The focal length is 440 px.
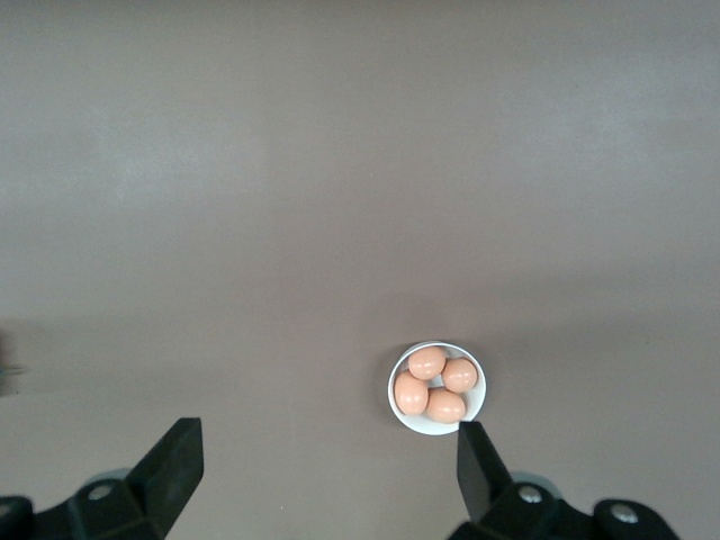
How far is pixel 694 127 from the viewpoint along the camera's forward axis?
52.3 centimetres

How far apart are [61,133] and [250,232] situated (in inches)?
10.10

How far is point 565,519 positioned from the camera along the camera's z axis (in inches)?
3.96

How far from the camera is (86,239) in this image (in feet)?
1.787

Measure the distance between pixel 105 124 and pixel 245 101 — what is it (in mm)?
174

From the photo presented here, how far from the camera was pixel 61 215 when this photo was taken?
0.540 meters

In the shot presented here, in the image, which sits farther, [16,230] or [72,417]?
[72,417]

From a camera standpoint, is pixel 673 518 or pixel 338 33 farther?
pixel 673 518

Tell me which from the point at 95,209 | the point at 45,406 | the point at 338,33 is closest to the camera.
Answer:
the point at 338,33

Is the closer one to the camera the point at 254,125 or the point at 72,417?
the point at 254,125

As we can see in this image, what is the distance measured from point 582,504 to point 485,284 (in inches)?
13.59

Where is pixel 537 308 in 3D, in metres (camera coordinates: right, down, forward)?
(0.224, 0.048, 0.558)

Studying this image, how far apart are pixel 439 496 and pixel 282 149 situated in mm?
508

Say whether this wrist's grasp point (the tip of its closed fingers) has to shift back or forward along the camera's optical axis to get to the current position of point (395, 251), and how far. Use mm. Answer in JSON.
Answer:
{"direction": "forward", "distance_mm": 383}

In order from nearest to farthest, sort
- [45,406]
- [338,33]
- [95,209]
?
[338,33]
[95,209]
[45,406]

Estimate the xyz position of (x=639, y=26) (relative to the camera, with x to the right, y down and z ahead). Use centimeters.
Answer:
(32.5, -28.8, 50.6)

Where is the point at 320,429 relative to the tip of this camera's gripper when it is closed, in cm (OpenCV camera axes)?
(-4.6, 15.2, 42.0)

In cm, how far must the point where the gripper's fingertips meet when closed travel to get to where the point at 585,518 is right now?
8.8

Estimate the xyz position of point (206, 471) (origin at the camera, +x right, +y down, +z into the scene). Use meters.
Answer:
(-0.214, 0.275, 0.593)

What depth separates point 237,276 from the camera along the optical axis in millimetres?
552

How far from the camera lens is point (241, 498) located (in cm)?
60.0

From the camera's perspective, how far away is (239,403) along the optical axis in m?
0.578

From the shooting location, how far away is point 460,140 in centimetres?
52.6

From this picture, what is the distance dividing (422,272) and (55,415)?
52.7 cm

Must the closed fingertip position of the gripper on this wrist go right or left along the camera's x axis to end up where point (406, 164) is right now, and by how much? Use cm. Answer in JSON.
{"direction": "right", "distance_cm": 6.4}

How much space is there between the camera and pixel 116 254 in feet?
1.797

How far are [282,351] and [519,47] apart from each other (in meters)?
0.471
